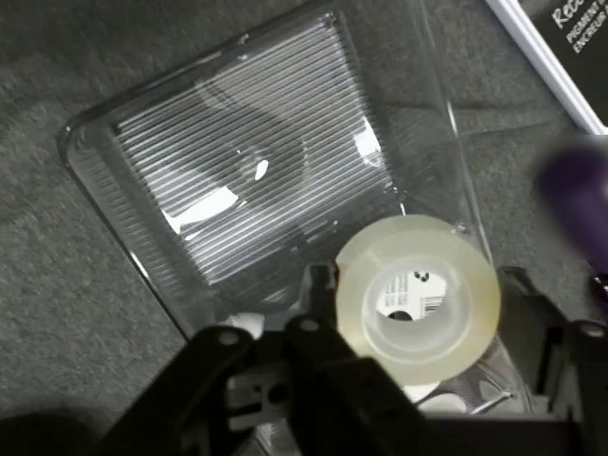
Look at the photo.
the ribbed floor seen at (269,126) z-depth: 0.235 metres
deeper of the point at (500,153) and the point at (163,437): the point at (500,153)
the point at (472,104) observed depth: 0.267 metres
the ribbed floor seen at (269,126) distance from the point at (472,104): 0.108 metres
depth reading for the point at (181,68): 0.216 metres
distant one of the point at (312,315), the point at (476,232): the point at (476,232)
